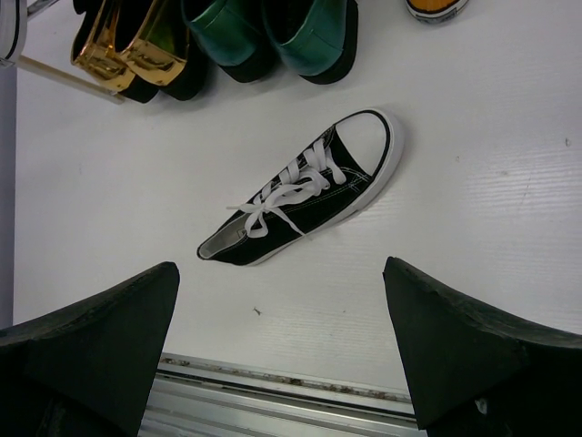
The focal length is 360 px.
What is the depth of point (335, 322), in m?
0.41
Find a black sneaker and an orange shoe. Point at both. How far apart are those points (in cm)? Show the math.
Black sneaker: at (344, 168), depth ≈ 36.8 cm
Orange shoe: at (433, 14), depth ≈ 35.7 cm
Difference in the image plane ≈ 17.8 cm
Depth difference = 36.8 - 35.7 = 1.1 cm
Total distance = √(difference in the image plane² + depth difference²) = √(17.8² + 1.1²) = 17.8 cm
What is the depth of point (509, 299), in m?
0.34
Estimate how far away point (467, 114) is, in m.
0.36
